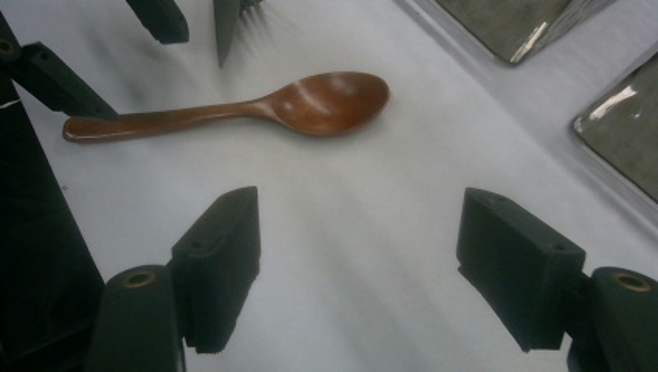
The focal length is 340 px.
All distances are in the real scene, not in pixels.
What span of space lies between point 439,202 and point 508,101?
85 millimetres

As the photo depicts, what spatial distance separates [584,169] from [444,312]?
0.400 feet

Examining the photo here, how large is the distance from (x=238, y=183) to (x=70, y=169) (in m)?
0.094

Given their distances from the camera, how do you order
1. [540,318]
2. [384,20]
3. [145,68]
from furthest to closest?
[384,20] → [145,68] → [540,318]

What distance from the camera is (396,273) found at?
0.172 metres

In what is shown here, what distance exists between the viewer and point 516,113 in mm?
209

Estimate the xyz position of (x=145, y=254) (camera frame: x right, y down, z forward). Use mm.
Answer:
(-93, 35, 170)

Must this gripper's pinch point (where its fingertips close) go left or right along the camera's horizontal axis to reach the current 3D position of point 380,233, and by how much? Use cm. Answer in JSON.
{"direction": "right", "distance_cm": 1.9}

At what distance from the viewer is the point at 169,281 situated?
0.203ft

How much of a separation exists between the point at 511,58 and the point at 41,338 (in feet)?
1.085

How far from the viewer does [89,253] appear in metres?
0.179

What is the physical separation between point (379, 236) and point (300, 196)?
4.8 cm

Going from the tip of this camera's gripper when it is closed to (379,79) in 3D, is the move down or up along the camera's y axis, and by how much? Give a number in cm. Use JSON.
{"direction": "up", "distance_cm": 6.7}

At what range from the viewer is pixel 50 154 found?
0.619ft

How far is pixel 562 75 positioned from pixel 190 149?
0.241 m

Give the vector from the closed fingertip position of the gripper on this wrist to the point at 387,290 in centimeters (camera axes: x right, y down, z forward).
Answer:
(2.1, 4.6, 5.6)

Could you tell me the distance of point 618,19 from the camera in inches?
9.44

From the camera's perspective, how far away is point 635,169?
190 millimetres

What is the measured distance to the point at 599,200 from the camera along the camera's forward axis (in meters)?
0.190

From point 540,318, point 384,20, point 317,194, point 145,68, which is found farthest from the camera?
point 384,20

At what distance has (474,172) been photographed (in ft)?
0.636

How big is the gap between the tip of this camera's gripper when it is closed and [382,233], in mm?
72

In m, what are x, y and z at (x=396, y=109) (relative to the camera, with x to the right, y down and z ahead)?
(0.042, -0.047, 0.207)

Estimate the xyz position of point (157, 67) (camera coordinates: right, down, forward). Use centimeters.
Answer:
(-10.8, -7.5, 21.3)

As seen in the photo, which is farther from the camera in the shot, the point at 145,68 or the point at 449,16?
the point at 449,16

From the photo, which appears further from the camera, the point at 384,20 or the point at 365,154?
the point at 384,20

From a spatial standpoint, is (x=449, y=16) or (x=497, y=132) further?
(x=449, y=16)
